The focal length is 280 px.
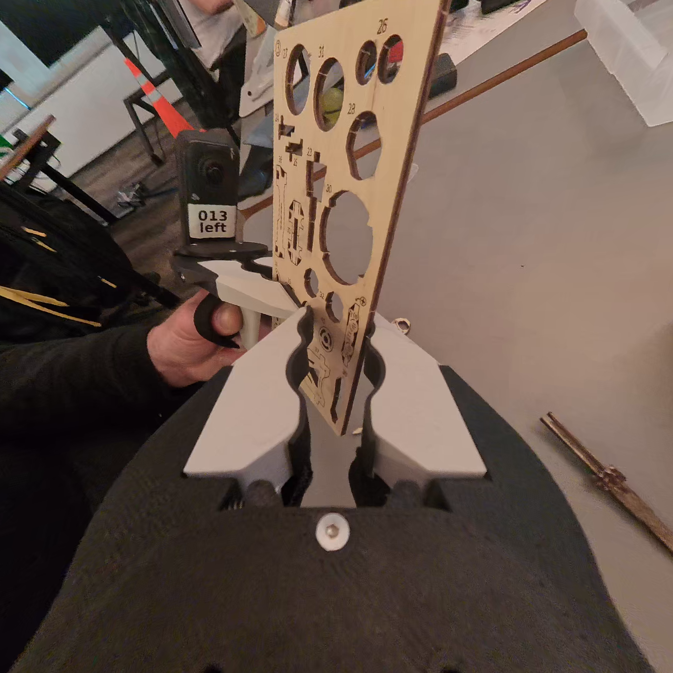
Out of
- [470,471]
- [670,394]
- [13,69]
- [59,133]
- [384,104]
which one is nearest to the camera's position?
[470,471]

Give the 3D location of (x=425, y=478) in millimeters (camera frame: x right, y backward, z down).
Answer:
(20, -63, 32)

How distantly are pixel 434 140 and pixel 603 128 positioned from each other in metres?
0.164

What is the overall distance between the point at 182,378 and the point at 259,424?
0.787ft

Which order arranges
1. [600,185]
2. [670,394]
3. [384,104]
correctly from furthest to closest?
1. [600,185]
2. [670,394]
3. [384,104]

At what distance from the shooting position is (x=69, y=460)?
0.291 m

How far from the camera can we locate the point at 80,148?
386.6 cm

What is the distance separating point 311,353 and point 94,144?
563.2cm

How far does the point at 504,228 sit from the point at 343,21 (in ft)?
0.740

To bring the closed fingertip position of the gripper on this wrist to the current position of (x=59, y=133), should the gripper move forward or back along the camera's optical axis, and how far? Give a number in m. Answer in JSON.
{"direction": "forward", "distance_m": 3.548}

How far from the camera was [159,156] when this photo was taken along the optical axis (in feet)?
10.075

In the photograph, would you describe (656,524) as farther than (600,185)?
No

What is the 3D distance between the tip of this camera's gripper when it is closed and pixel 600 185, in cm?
26.6

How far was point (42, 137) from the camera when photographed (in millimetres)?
2051

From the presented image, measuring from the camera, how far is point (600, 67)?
0.990ft

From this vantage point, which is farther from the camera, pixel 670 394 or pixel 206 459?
pixel 670 394

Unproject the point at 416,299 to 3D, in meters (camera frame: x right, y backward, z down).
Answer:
(0.073, -0.260, -0.034)

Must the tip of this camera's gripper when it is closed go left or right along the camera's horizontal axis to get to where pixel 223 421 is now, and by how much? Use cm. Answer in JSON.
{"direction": "left", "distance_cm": 3.0}

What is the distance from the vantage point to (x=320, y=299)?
139 mm

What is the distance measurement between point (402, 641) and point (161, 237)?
274.0cm

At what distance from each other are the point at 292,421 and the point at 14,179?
125.32 inches

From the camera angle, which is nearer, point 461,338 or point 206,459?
point 206,459

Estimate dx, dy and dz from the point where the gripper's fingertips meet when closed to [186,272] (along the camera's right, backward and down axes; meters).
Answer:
(-0.100, -0.035, -0.028)

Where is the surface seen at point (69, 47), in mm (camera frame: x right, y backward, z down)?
(-2235, -2367, -2423)

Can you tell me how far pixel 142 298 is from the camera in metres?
1.671

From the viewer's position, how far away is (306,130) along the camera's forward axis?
0.121 m

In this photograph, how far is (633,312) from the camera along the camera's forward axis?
189mm
